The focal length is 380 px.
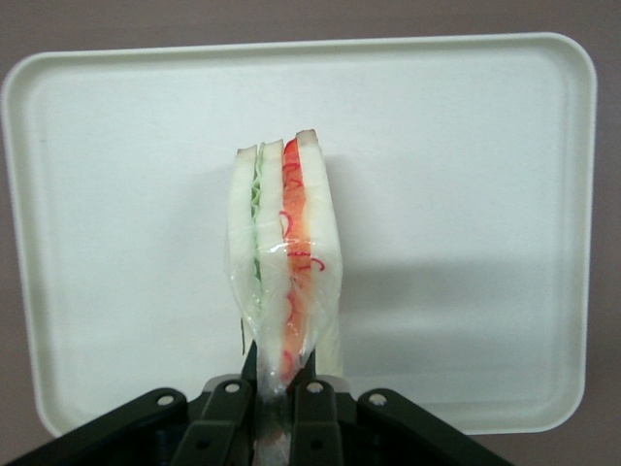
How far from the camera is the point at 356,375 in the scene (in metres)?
0.265

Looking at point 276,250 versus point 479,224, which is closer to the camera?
point 276,250

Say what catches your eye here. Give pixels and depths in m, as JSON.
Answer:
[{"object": "sandwich", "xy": [285, 252], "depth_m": 0.135}, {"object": "tray", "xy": [467, 193], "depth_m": 0.250}]

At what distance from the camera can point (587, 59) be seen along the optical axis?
0.236 meters

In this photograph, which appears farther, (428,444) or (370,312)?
(370,312)

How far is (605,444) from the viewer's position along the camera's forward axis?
0.268 metres

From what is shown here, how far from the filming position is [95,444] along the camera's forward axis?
0.301 ft

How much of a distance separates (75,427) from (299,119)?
0.886 feet

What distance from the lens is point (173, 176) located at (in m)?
0.252

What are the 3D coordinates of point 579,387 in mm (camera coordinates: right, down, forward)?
(185, 104, 259)

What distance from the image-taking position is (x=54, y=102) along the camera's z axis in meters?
0.247

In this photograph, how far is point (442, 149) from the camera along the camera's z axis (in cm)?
24.7

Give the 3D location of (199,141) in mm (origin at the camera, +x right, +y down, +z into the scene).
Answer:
(-75, -64, 249)

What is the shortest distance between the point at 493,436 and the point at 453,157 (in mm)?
200

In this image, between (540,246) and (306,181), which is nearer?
(306,181)

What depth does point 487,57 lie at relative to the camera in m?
0.241

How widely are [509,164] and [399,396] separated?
0.644 feet

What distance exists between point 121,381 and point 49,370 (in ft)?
0.170
